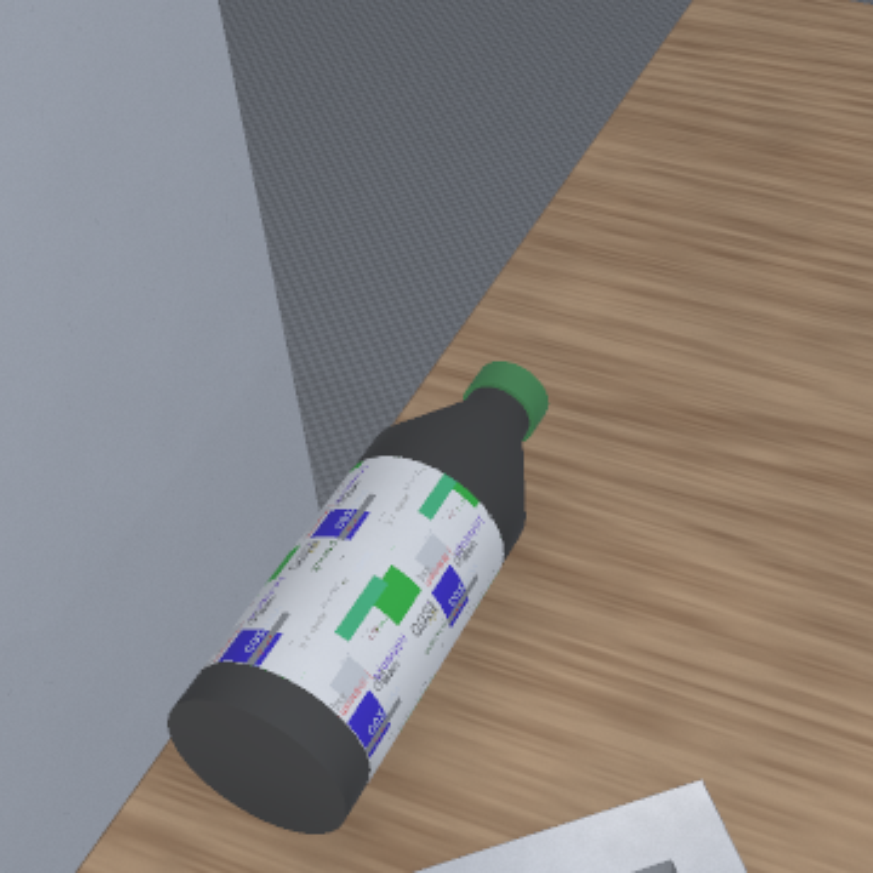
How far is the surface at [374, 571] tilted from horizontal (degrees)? 19°
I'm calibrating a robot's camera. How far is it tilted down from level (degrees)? 44°
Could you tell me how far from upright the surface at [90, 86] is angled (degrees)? 0°
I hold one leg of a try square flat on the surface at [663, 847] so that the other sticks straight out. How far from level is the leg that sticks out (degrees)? 89°
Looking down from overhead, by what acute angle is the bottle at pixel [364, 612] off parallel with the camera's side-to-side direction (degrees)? 63°
